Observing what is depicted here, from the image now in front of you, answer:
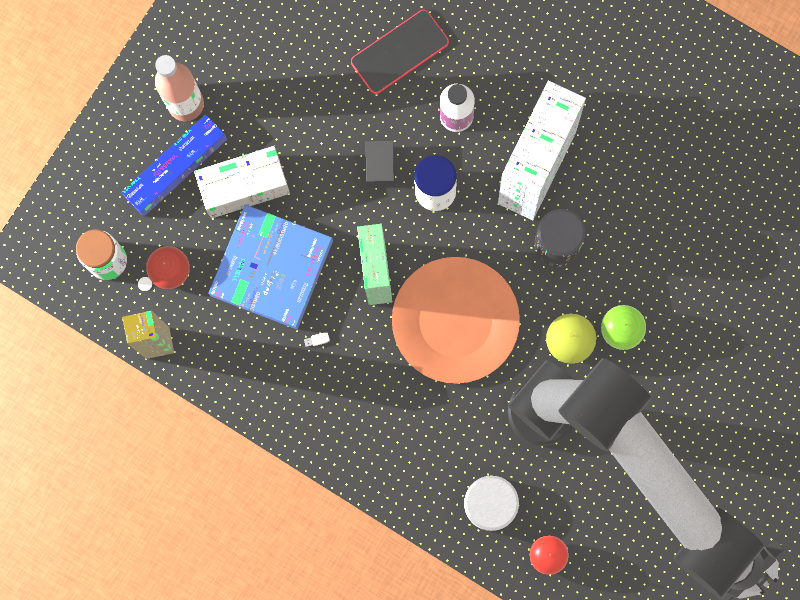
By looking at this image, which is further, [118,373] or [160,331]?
[118,373]

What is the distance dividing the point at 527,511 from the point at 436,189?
52.8 cm

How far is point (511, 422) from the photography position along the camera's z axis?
2.974 m

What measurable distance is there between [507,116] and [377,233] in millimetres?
346

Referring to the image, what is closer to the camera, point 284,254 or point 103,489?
point 284,254

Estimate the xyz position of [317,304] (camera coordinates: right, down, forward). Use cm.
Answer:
(-13.3, 0.7, 304.3)

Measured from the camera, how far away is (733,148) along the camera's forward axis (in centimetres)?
306.6

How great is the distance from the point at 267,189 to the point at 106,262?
0.915 ft

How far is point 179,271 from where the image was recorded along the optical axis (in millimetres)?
3000

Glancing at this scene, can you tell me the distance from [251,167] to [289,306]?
9.02 inches

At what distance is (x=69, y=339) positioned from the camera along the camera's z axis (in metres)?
3.853

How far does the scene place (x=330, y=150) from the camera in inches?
121.29

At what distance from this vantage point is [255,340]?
9.960ft

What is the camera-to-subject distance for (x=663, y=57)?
3092mm

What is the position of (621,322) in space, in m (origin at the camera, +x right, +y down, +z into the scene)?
(0.347, 0.035, 2.962)

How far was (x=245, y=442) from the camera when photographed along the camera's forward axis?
3.813m

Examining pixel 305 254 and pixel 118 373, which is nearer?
pixel 305 254
